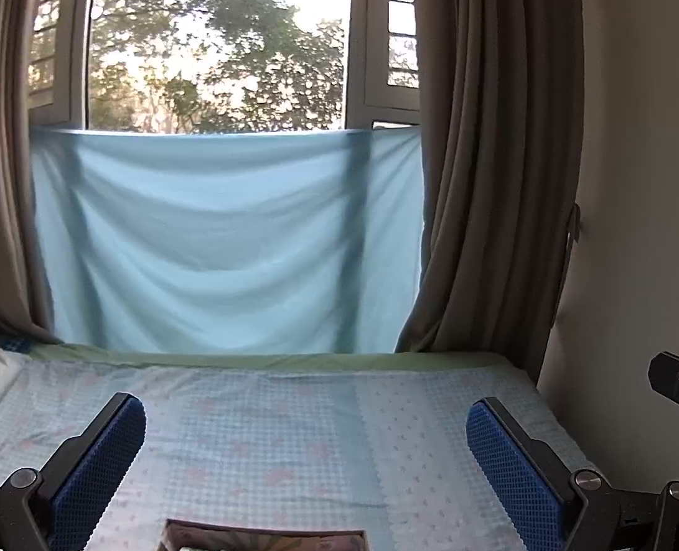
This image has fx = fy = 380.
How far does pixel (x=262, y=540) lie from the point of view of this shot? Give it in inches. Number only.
18.9
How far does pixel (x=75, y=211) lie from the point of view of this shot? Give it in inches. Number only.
40.8
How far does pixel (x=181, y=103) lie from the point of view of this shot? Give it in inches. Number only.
40.0
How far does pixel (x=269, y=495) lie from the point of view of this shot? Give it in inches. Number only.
25.0
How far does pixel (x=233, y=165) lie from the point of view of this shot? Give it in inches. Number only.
42.3
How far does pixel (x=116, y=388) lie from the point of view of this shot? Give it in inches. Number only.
33.1
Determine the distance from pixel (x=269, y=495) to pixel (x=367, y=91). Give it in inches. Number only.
42.4
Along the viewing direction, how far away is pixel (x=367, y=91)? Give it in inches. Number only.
41.5
